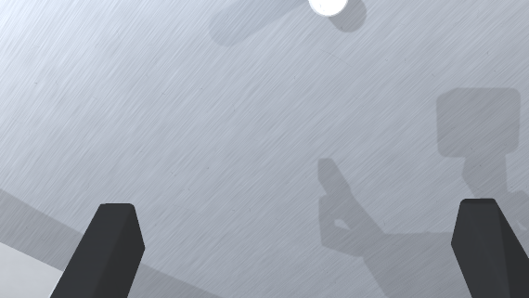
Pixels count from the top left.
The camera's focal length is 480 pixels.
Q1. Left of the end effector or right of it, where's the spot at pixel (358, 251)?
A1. The spot at pixel (358, 251) lies to the gripper's right.

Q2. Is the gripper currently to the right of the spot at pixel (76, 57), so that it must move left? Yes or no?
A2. Yes

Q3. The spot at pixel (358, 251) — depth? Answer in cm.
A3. Relative to the camera, the spot at pixel (358, 251) sits at a depth of 47.9 centimetres.

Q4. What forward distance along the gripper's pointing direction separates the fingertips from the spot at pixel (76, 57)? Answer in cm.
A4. The along-axis distance from the fingertips to the spot at pixel (76, 57) works out to 22.9 centimetres.

